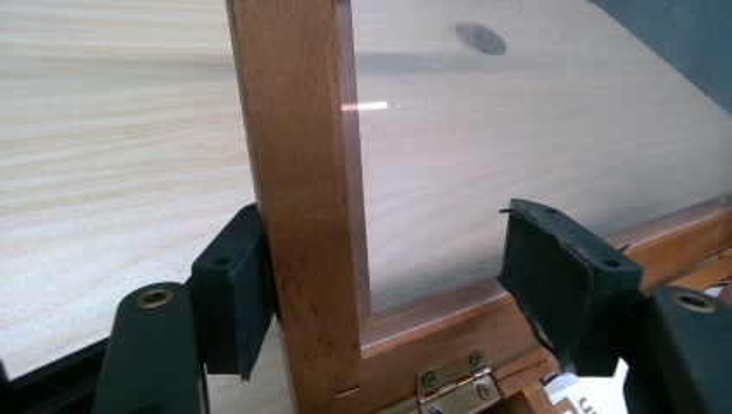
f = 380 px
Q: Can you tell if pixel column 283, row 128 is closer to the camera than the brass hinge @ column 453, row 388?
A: yes
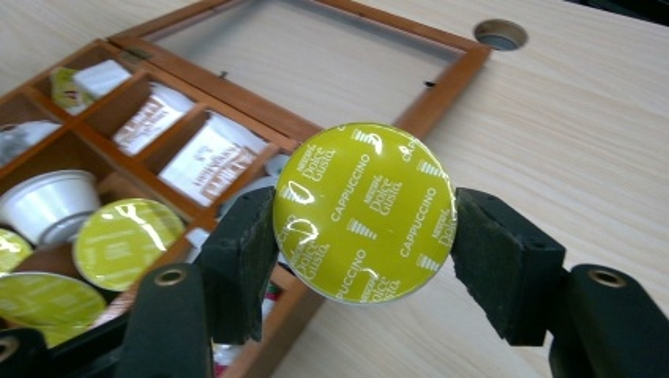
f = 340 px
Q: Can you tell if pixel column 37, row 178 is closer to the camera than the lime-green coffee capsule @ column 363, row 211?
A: no
